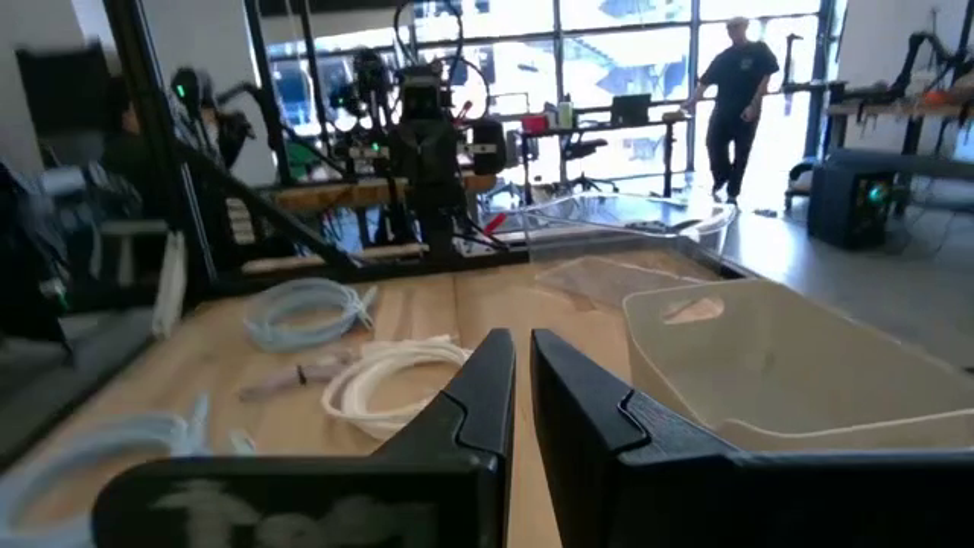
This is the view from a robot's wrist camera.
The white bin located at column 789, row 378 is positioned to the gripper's right.
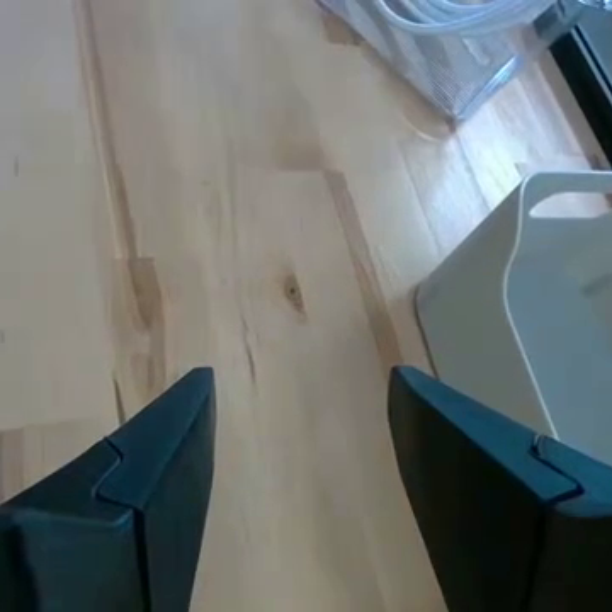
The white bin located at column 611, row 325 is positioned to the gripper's right.
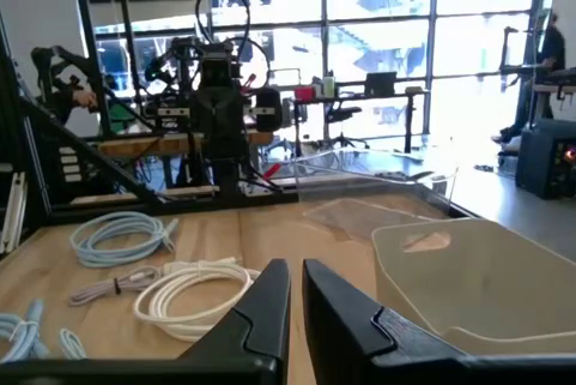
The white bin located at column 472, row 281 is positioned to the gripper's right.
